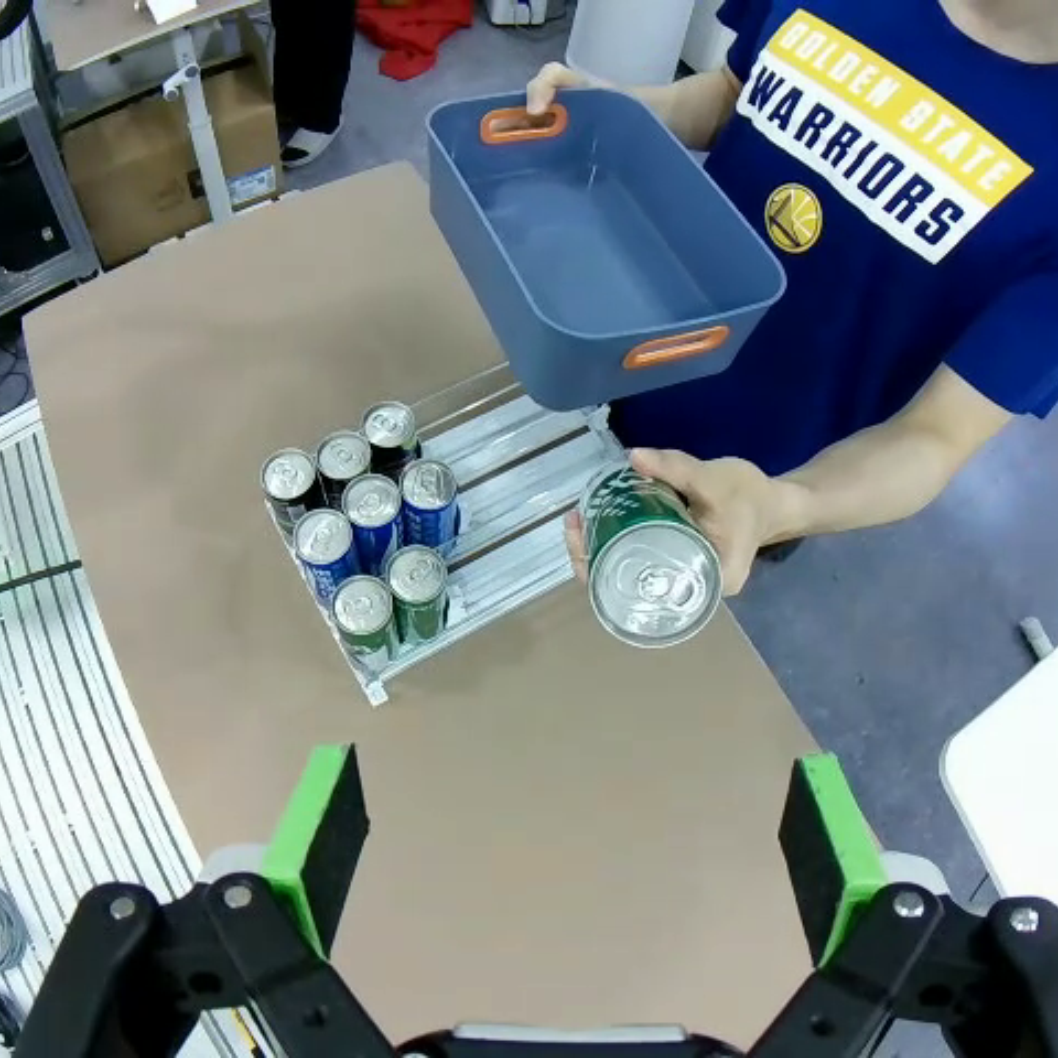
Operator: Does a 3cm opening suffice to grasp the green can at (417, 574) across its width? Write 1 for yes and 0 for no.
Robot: 0
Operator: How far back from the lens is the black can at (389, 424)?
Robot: 72.8cm
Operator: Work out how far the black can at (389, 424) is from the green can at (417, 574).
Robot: 16.0cm
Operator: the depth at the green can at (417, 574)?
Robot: 65.8cm
